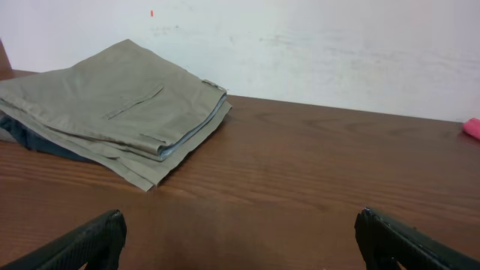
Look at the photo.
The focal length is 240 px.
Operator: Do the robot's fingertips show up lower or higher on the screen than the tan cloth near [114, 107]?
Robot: Lower.
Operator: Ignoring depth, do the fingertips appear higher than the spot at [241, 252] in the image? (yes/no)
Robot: Yes.
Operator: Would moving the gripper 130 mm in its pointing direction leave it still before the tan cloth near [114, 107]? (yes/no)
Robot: Yes.
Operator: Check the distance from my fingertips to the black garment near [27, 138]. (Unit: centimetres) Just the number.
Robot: 39.7
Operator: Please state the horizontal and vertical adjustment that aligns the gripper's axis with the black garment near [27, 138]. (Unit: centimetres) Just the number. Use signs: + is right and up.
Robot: [-30.8, -8.4]
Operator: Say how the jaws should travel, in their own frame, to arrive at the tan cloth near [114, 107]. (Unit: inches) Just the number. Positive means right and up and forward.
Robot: [-8.0, -2.3, 11.7]
